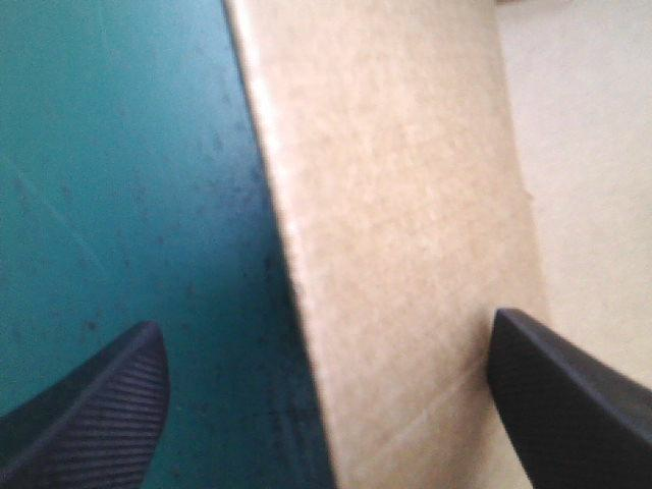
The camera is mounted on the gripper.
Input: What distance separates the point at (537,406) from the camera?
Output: 3.8 in
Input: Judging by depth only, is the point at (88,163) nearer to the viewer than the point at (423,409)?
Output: no
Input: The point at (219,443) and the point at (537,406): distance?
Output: 5.9 in
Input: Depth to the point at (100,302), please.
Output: 8.0 in
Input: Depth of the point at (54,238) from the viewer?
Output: 7.9 in
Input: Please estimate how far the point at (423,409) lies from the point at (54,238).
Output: 6.4 in
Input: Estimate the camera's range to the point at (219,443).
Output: 8.2 in
